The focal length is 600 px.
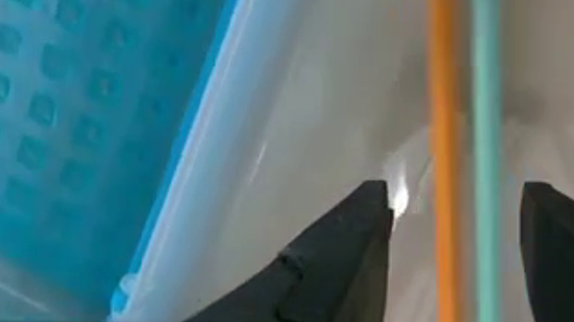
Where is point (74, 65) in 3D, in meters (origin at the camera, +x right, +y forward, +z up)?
(-0.069, 0.213, 0.032)

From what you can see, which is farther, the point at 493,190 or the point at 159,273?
the point at 159,273

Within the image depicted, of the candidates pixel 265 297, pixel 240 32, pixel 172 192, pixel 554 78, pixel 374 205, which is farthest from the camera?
pixel 172 192

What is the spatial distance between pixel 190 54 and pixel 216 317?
0.471 feet

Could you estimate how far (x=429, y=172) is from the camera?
0.181m

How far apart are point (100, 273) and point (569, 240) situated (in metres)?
0.190

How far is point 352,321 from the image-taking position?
69mm

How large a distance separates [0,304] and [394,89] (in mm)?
170

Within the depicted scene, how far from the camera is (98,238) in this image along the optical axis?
231 millimetres

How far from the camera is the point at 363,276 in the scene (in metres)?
0.074

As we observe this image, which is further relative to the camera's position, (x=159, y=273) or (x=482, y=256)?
(x=159, y=273)

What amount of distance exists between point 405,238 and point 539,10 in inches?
3.27

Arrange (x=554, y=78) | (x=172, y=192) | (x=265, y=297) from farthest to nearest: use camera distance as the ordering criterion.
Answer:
(x=172, y=192) > (x=554, y=78) > (x=265, y=297)

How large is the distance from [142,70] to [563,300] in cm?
15.9

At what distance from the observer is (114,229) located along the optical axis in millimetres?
228

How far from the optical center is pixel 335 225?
8.6 centimetres

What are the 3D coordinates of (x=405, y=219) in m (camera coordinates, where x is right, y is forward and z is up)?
(0.038, 0.190, -0.019)

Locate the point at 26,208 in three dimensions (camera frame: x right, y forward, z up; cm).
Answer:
(-9.1, 23.7, -1.6)

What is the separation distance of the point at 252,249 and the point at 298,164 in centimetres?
3.5

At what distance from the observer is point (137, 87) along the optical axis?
209 mm

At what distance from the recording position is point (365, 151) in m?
0.190

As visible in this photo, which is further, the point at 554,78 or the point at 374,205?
the point at 554,78

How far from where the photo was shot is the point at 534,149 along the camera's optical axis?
0.171 meters
